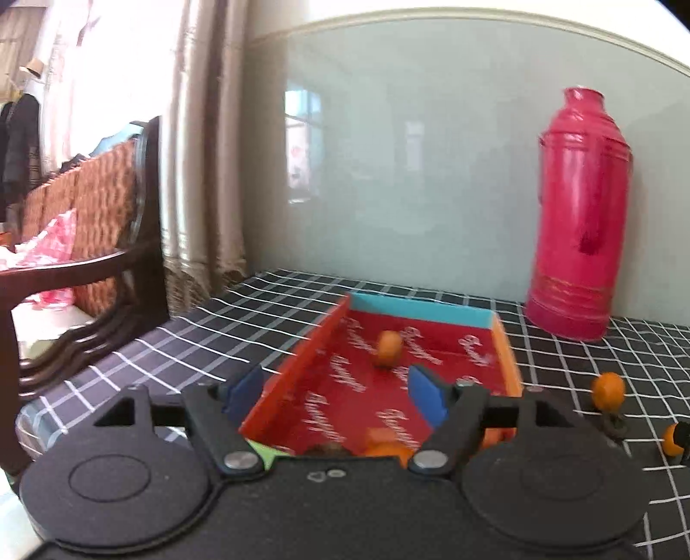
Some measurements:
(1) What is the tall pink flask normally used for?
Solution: It is normally used to keep water or other drinks hot.
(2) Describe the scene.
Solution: A black gripper with blue fingertips faces a table covered in a dark cloth with white lines. On it are an open red box holding a few items, some small orange fruit-like objects and a tall pink flask. A bench with a woven back and some curtains are on the left.
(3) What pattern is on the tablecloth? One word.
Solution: Grid
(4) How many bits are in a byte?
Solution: Eight bits
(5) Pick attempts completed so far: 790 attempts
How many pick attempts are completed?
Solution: 790 attempts
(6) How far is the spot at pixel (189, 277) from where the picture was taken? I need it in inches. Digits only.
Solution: 23.4
